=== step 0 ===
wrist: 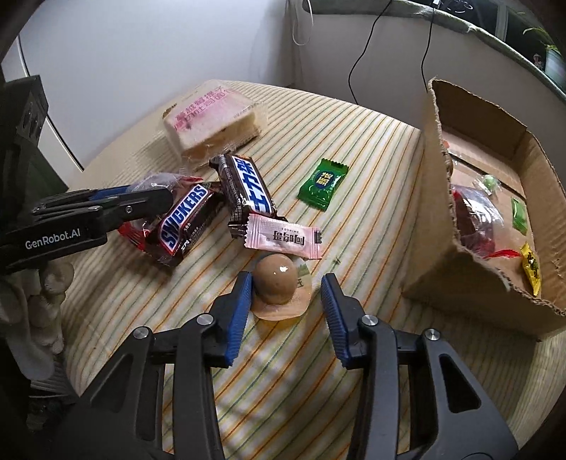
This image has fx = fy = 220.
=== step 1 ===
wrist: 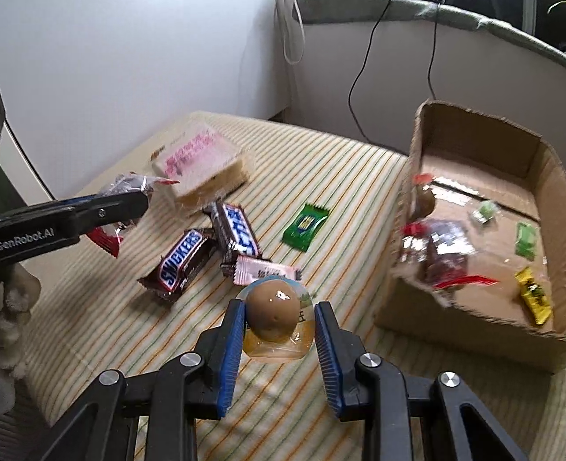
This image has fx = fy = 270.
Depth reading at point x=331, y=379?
7.8 centimetres
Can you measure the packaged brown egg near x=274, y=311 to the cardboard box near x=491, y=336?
11.7 centimetres
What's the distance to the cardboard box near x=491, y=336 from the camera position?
10.5 centimetres
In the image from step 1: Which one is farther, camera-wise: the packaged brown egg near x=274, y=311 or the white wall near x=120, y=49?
the white wall
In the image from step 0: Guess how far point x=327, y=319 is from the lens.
9.7 centimetres
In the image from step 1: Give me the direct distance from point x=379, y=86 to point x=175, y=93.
42.3 centimetres
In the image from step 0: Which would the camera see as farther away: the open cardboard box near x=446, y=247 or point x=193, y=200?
point x=193, y=200
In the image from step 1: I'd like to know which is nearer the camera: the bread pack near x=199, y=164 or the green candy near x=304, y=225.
the green candy
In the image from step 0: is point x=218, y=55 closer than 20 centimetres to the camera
no
